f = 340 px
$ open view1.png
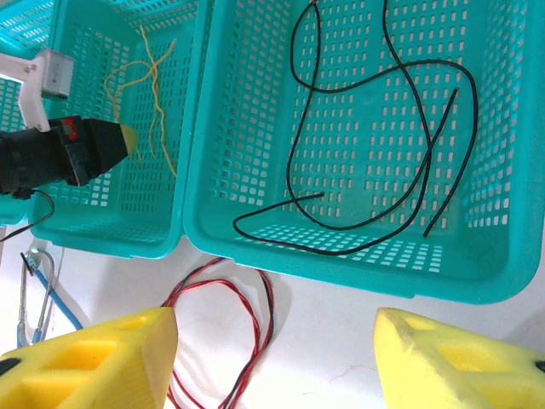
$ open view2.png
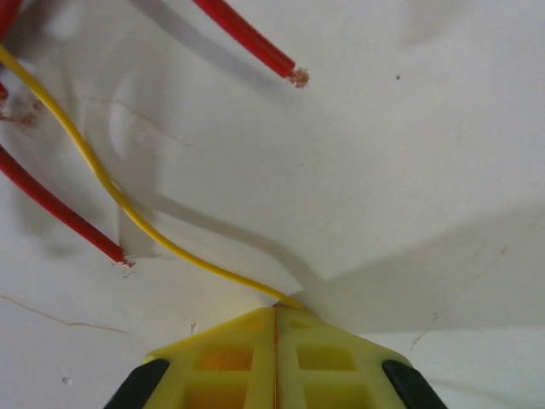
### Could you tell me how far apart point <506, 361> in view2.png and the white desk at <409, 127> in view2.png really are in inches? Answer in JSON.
{"result_in": 3.2}

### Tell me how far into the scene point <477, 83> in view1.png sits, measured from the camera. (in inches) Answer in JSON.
{"result_in": 11.6}

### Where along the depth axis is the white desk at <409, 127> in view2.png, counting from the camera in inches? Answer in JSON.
{"result_in": 2.6}

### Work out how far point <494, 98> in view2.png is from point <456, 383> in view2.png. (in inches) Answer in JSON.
{"result_in": 3.5}

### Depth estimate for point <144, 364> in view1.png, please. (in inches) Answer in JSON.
{"result_in": 2.9}

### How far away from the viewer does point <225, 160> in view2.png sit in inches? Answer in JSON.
{"result_in": 2.8}

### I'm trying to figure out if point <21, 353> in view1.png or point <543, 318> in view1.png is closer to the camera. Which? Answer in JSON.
{"result": "point <21, 353> in view1.png"}

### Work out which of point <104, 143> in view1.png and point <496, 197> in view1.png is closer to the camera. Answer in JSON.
{"result": "point <496, 197> in view1.png"}

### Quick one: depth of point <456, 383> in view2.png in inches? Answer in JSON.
{"result_in": 4.1}

